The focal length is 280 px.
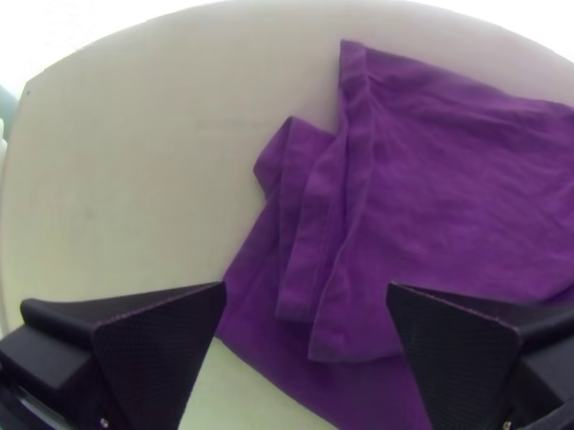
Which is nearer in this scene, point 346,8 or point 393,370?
point 393,370

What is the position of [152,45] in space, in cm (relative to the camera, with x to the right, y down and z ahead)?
(-12.2, -15.1, 19.0)

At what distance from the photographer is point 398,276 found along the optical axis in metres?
0.134

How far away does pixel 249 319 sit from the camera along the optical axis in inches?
6.04

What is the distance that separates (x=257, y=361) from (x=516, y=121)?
261 millimetres

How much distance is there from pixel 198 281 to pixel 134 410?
11.8 centimetres

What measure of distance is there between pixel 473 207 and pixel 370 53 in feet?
0.438

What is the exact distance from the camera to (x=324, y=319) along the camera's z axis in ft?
0.421

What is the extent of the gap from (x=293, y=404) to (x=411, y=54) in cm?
27.7

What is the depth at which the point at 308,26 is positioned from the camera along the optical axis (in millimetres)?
186

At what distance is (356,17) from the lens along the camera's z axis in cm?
18.6

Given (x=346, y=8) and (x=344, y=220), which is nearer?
(x=344, y=220)

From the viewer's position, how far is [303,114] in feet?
0.575

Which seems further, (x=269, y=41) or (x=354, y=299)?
(x=269, y=41)

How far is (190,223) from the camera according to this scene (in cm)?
16.9

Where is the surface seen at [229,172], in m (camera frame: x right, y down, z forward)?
(-0.037, -0.027, 0.172)

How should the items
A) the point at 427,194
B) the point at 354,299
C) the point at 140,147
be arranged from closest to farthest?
the point at 354,299, the point at 427,194, the point at 140,147

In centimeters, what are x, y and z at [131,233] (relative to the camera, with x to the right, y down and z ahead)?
(-10.8, 1.2, 17.0)

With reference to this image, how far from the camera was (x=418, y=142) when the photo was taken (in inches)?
6.41

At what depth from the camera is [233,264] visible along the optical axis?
158 mm

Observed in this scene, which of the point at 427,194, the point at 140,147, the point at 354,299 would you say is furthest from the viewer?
the point at 140,147

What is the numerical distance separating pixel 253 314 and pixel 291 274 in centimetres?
4.4

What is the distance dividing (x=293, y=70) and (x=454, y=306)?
0.181 m
